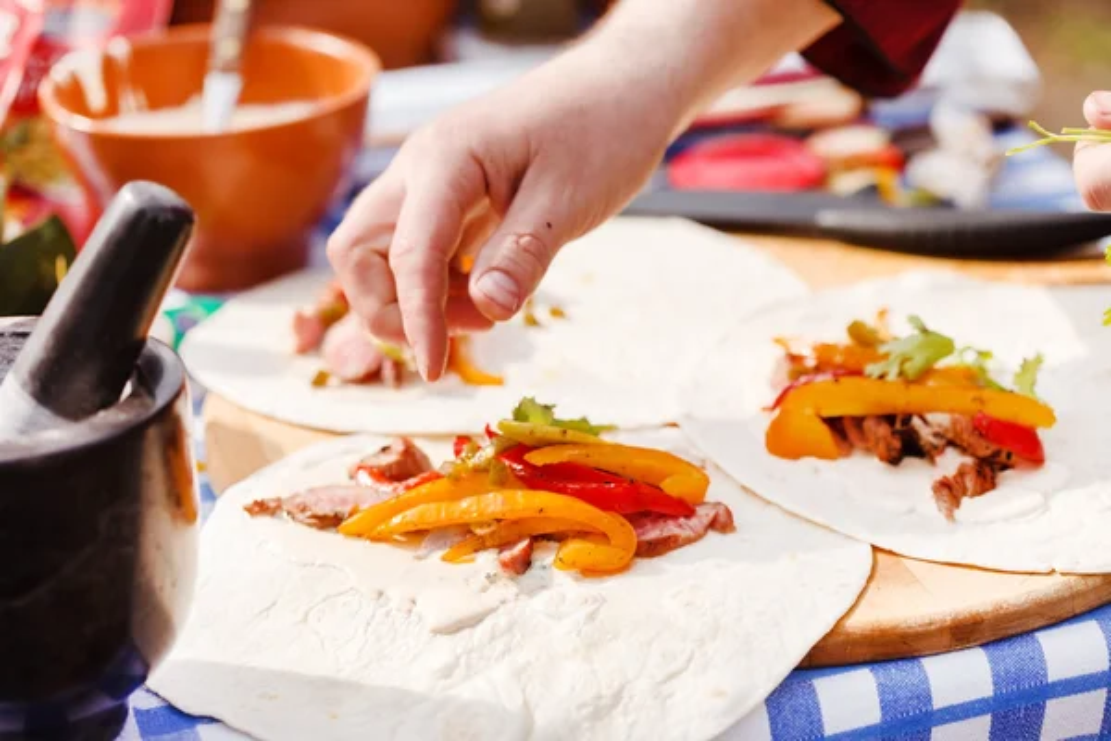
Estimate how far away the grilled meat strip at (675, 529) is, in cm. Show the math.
Edge pixels: (636, 537), (733, 518)
Real size ≈ 3.2 cm
Size in pixels = √((733 - 636)² + (537 - 518)²) = 99 px
Focal length ≈ 2550 px
Depth = focal length · real size / size in pixels = 2550 · 3.2 / 99 = 82.4 cm
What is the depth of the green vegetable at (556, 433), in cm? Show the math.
Edge pixels: (496, 429), (605, 444)
Real size ≈ 3.6 cm
Size in pixels = √((605 - 496)² + (444 - 429)²) = 110 px
Depth = focal length · real size / size in pixels = 2550 · 3.6 / 110 = 83.5 cm
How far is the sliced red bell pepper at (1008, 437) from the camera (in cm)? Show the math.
Edge pixels: (972, 418), (1044, 455)
Real size ≈ 2.8 cm
Size in pixels = √((1044 - 972)² + (455 - 418)²) = 81 px
Depth = focal length · real size / size in pixels = 2550 · 2.8 / 81 = 88.1 cm
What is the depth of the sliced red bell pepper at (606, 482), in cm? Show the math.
Edge pixels: (500, 457), (690, 516)
Real size ≈ 6.5 cm
Size in pixels = √((690 - 500)² + (516 - 457)²) = 199 px
Depth = focal length · real size / size in pixels = 2550 · 6.5 / 199 = 83.3 cm
